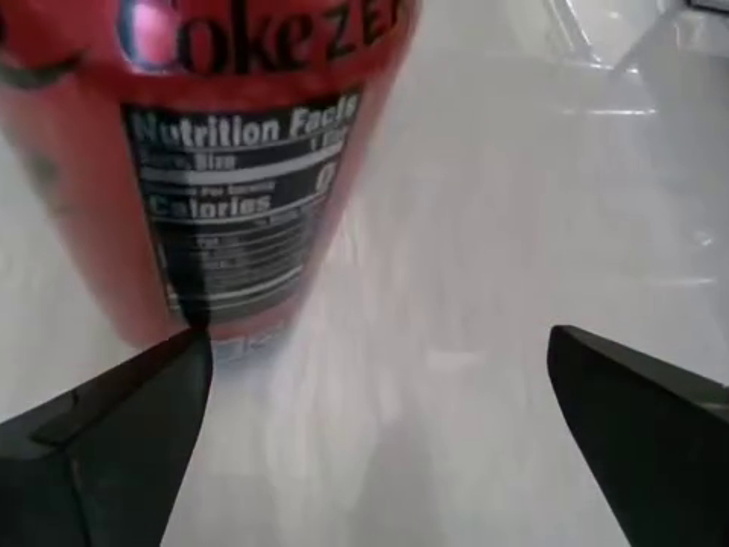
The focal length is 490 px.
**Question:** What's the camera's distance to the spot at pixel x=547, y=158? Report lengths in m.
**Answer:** Roughly 0.225m

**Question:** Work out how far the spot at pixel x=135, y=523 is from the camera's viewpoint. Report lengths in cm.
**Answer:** Roughly 7.3cm

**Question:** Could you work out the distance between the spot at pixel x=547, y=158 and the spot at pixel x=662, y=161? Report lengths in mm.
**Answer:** Roughly 65mm

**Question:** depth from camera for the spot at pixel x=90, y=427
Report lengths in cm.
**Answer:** Roughly 6.1cm

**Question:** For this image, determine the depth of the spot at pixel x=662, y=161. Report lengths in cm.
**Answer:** Roughly 24.4cm

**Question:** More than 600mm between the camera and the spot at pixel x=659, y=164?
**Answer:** No

